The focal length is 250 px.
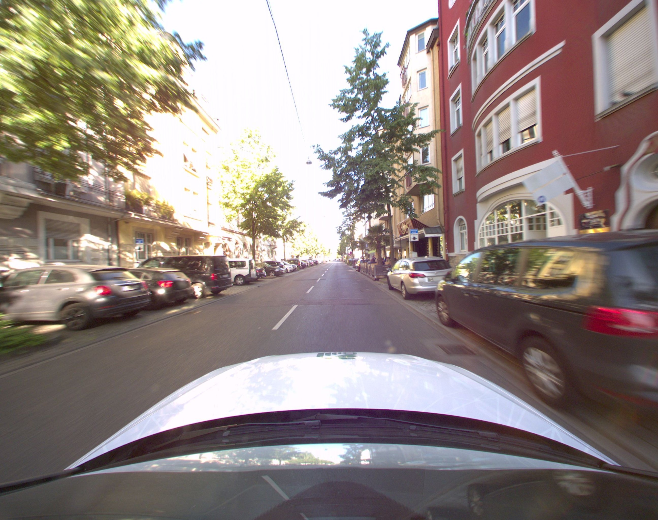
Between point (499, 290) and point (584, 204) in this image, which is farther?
point (584, 204)

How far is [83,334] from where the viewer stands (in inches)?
221

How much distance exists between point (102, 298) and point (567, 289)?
883 centimetres

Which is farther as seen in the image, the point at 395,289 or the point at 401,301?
the point at 395,289

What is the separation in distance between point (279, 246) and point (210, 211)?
28.8 meters

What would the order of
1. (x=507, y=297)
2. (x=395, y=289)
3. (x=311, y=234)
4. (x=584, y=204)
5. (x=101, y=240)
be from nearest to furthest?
(x=507, y=297)
(x=584, y=204)
(x=395, y=289)
(x=101, y=240)
(x=311, y=234)

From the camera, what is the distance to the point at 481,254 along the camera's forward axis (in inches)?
155

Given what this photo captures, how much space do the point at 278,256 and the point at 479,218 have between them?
43813mm

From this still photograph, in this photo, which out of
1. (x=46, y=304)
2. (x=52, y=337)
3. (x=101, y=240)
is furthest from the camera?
(x=101, y=240)

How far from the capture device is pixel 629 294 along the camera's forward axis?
1.93 m

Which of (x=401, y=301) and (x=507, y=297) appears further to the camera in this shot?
(x=401, y=301)

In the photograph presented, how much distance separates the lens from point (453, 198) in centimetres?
1511

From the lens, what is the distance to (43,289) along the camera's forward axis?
6054 mm

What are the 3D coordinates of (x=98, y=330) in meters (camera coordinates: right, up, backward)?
(-5.71, -1.71, -5.97)

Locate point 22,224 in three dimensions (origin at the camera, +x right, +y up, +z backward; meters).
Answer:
(-12.43, 1.35, -9.85)

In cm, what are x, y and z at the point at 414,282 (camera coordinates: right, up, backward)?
(270, -78, -826)

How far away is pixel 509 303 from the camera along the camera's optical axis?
3.04 metres

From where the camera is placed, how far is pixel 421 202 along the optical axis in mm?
20967

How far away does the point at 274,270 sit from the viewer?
960 inches

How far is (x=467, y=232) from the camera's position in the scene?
13.6 m

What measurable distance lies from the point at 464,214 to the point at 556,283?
1280 cm

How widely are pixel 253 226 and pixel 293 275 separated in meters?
6.63

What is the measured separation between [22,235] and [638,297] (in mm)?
16778
